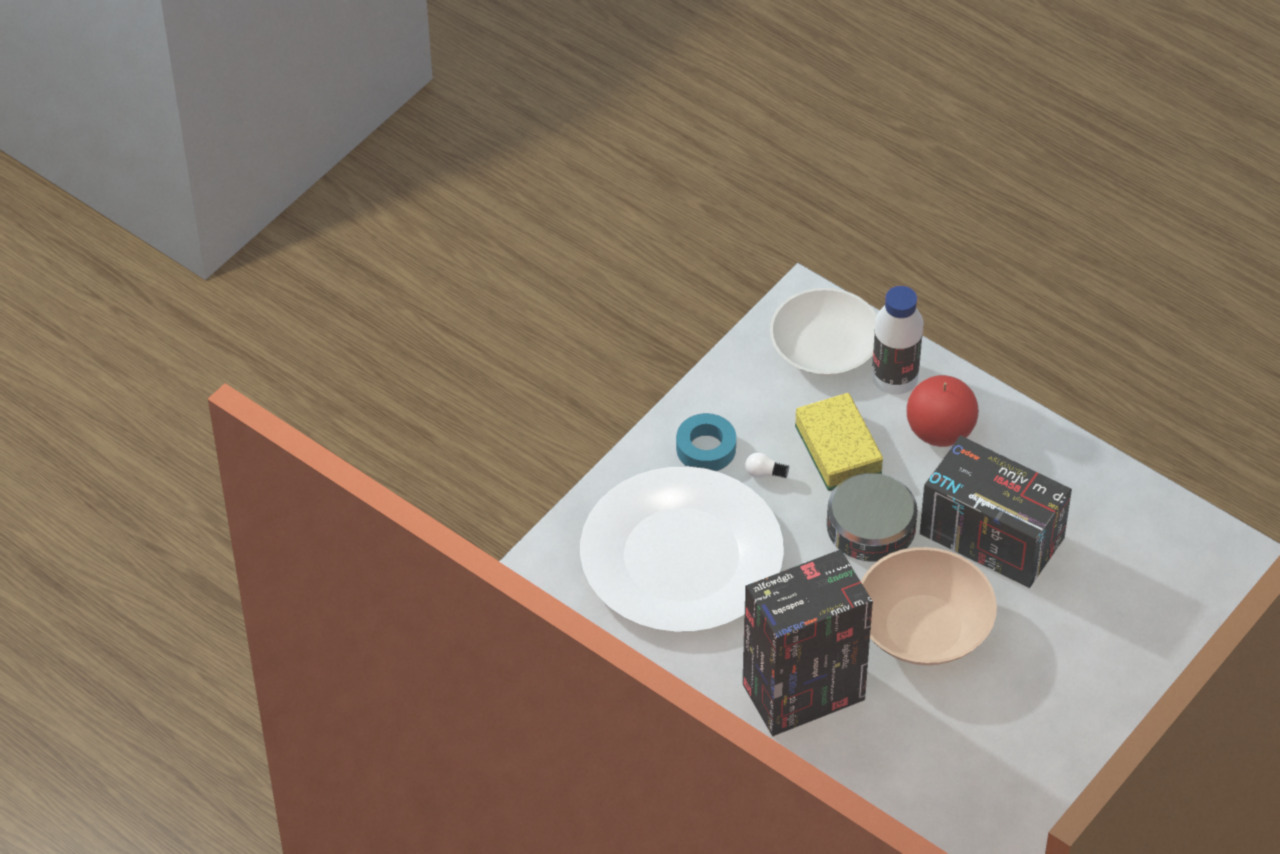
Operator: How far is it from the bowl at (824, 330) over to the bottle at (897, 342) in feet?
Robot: Approximately 0.4 ft.
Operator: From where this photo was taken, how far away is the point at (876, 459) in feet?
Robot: Approximately 11.1 ft.
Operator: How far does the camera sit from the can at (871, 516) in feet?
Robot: Approximately 10.9 ft.
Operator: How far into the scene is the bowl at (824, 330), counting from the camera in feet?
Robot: Approximately 11.5 ft.
